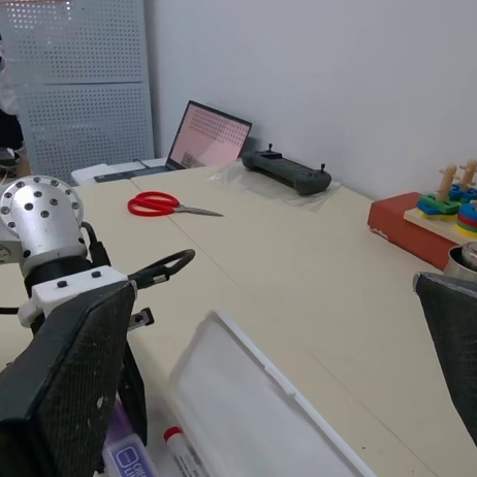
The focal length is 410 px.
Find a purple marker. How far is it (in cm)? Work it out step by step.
Position in the image: (129, 467)
Edges: (105, 463), (144, 446)
Size in pixels = √((144 - 105)² + (463 - 446)²) = 43 px
Real size ≈ 3.1 cm
Depth = focal length × real size / size in pixels = 410 × 3.1 / 43 = 29.6 cm
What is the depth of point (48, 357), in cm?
6.5
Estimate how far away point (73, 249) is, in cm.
30.5
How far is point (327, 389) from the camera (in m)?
0.399
